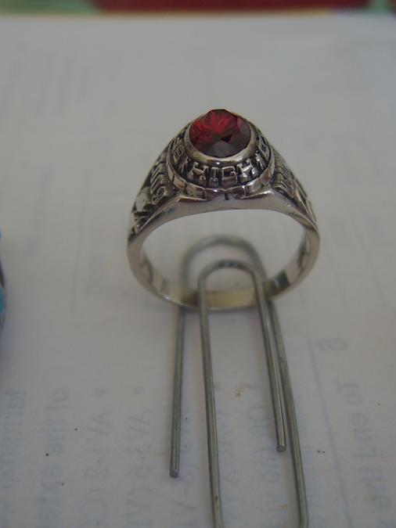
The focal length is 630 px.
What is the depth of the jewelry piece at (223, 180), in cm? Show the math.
Edges: (224, 109), (224, 311)
Physical span: about 2.3 cm
Span in pixels = 311 - 109 = 202 px
Distance from the camera = focal length * physical span / span in pixels = 630 * 2.3 / 202 = 7.2 cm
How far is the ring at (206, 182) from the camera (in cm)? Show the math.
Edges: (222, 109), (222, 311)
Physical span: about 2.3 cm
Span in pixels = 311 - 109 = 202 px
Distance from the camera = focal length * physical span / span in pixels = 630 * 2.3 / 202 = 7.2 cm
